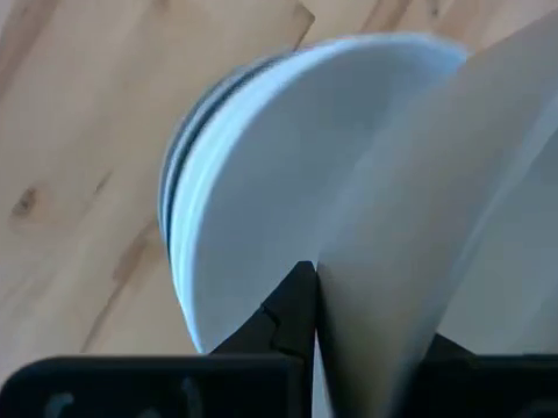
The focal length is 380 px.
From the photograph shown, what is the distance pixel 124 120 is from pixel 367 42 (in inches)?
6.21

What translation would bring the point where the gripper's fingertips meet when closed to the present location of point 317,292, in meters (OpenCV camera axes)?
(-0.002, -0.001, -0.021)

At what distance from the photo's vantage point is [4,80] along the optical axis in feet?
0.64

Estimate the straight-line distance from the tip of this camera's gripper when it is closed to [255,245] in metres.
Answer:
0.03

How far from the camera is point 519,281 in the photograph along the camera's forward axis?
0.441 ft

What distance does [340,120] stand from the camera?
0.13 metres

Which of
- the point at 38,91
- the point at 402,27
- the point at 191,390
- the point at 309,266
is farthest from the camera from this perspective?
the point at 402,27

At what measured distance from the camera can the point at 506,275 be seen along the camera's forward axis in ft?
0.44

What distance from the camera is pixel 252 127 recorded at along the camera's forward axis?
4.46 inches

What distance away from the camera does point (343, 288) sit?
0.08 metres

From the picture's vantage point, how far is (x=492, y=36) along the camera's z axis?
32.4cm

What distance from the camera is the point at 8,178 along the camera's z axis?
20.6 cm

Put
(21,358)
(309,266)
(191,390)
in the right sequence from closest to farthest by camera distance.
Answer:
(191,390)
(309,266)
(21,358)

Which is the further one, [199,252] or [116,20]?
[116,20]

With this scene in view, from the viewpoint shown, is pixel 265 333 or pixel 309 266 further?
pixel 309 266

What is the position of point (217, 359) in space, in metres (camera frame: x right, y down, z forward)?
(-0.006, 0.014, 0.035)

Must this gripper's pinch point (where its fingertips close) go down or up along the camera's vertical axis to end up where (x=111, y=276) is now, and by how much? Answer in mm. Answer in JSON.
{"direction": "down", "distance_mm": 23}

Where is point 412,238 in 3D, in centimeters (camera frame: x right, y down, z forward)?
(2.3, 0.5, 6.5)

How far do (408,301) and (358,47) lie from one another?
8.9 cm

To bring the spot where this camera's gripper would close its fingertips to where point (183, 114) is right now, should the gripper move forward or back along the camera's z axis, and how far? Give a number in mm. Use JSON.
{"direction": "forward", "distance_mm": 127}

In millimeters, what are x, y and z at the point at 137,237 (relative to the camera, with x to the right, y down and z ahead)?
(-90, 18, 241)

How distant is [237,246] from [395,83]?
0.256ft

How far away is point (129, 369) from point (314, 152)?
101 millimetres

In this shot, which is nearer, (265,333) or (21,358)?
(265,333)

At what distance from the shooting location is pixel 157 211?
24.2 cm

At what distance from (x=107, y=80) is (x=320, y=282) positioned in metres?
0.19

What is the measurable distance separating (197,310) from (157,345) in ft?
0.56
